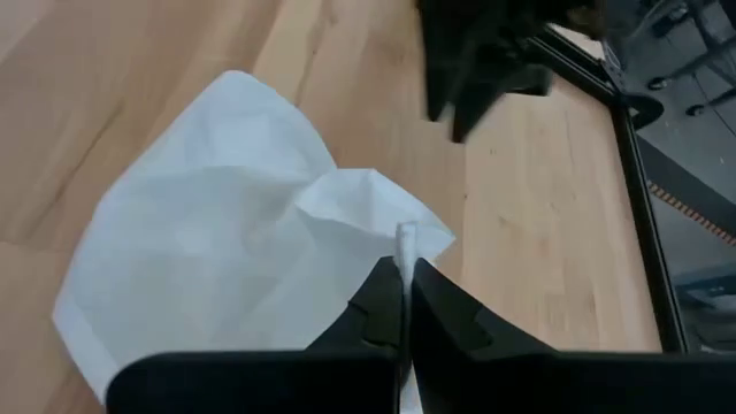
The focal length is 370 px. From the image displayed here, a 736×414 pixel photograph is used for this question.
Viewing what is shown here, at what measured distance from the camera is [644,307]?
45.7cm

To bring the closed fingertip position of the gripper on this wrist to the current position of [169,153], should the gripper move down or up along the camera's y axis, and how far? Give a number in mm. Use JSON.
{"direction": "up", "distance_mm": 58}

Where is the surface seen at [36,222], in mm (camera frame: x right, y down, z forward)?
(-196, 8, 215)

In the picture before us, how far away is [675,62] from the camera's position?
352.1 cm

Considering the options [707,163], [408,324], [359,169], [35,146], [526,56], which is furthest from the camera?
[707,163]

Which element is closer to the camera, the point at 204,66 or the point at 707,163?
the point at 204,66

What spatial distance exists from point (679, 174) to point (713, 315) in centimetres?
103.8

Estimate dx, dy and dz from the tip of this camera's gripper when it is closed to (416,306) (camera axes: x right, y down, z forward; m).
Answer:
(0.000, 0.004, -0.022)

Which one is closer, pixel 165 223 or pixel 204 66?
pixel 165 223

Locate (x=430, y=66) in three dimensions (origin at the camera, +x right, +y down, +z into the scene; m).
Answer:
(0.039, -0.096, 0.250)

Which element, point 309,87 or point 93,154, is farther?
point 309,87

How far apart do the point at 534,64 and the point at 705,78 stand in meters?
4.417

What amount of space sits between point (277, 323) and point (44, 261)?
0.139 m

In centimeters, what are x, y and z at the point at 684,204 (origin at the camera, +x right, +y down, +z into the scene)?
(216.2, -3.0, 254.6)

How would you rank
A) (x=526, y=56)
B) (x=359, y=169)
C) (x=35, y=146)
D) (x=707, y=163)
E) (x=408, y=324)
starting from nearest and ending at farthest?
(x=408, y=324)
(x=35, y=146)
(x=526, y=56)
(x=359, y=169)
(x=707, y=163)

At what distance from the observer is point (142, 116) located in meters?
0.266

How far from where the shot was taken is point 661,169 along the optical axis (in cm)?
258.8

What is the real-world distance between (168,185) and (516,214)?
34.1 centimetres

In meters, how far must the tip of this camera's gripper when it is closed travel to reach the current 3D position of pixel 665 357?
0.076

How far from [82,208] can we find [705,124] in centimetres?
447.9

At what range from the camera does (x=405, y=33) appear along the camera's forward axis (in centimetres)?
44.7

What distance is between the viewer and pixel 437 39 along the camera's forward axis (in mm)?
248

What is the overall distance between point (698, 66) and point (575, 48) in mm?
3461

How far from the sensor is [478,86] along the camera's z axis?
283 mm

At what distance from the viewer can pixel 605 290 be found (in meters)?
0.434

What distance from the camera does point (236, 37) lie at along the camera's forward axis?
0.331 meters

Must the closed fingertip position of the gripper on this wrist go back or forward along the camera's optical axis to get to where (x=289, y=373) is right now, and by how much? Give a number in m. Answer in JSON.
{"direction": "back", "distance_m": 0.075}
